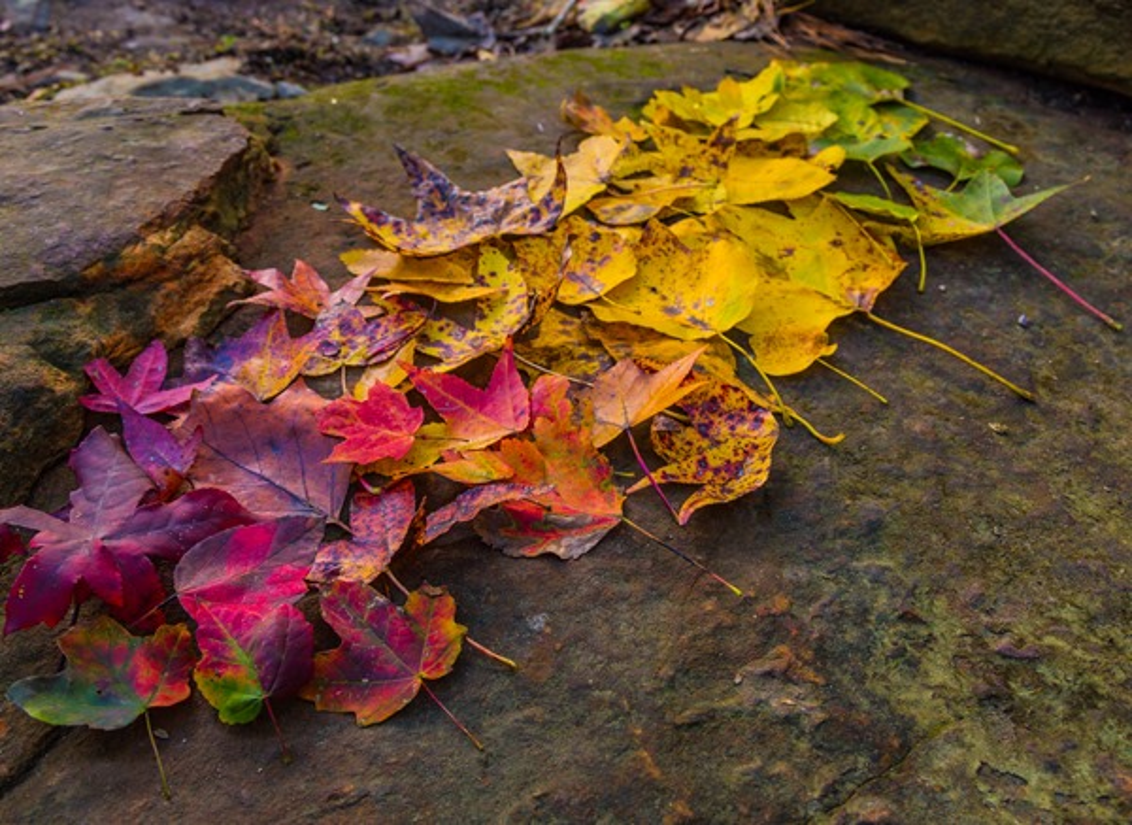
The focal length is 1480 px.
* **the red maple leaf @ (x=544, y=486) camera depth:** 0.616 metres
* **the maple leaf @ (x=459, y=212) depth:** 0.740 metres
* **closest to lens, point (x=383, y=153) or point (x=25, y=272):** Point (x=25, y=272)
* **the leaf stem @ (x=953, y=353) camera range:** 0.717 metres
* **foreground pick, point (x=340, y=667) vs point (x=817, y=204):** Point (x=340, y=667)
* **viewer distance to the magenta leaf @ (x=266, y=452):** 0.631 metres
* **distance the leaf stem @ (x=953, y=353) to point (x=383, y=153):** 0.336 metres
